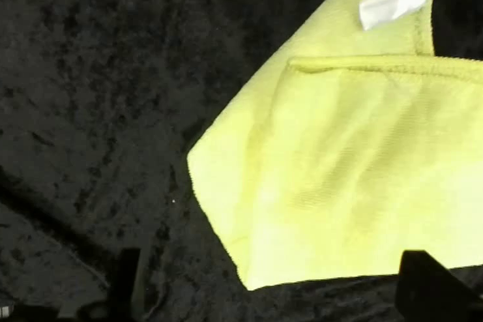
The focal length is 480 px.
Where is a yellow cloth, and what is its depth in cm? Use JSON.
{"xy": [369, 165], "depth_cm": 29.1}
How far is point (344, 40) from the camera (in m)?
0.259
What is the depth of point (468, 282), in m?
0.336
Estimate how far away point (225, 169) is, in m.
0.306
